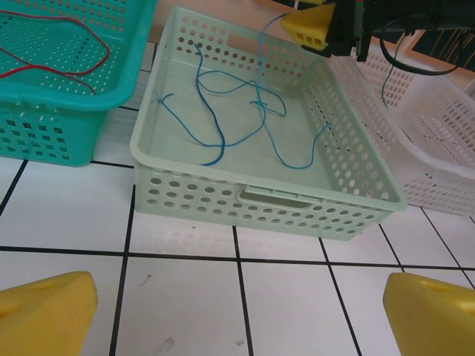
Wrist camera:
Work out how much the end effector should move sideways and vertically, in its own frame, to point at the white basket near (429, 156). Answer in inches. right: 7.9 inches, then down: 1.6 inches
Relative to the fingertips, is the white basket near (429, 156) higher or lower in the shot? higher
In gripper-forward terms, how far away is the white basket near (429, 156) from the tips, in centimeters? 21.8 centimeters
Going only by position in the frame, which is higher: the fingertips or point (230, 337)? the fingertips
